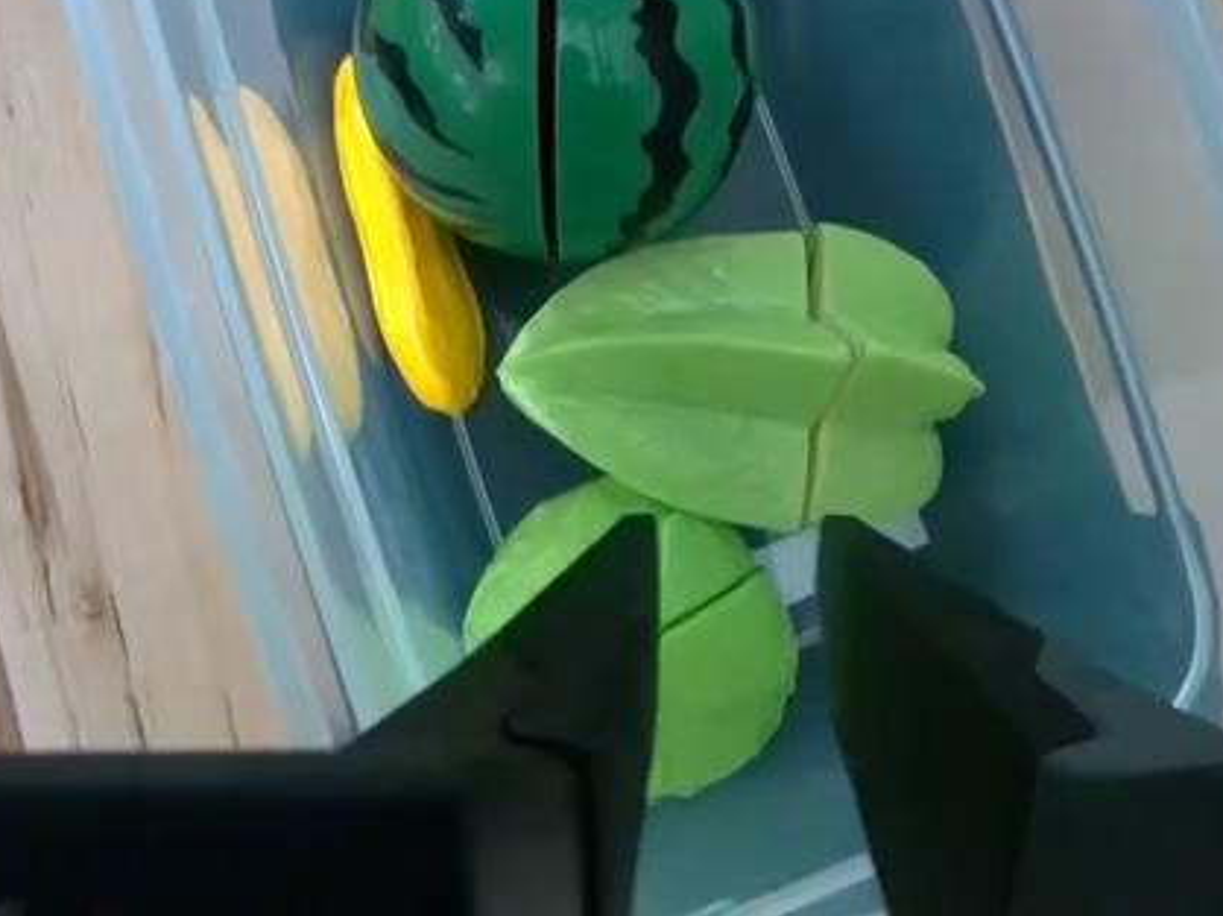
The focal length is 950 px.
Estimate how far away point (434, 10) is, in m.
0.126
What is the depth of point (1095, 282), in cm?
21.9
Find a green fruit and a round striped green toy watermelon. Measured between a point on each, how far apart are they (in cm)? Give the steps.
Green fruit: at (735, 364), depth ≈ 14.3 cm
Round striped green toy watermelon: at (554, 16), depth ≈ 12.4 cm
Gap in the image plane ≈ 5.1 cm
Depth gap = 14.3 - 12.4 = 1.9 cm
Straight-line distance = √(gap in the image plane² + depth gap²) = √(5.1² + 1.9²) = 5.4 cm
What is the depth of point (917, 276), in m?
0.161
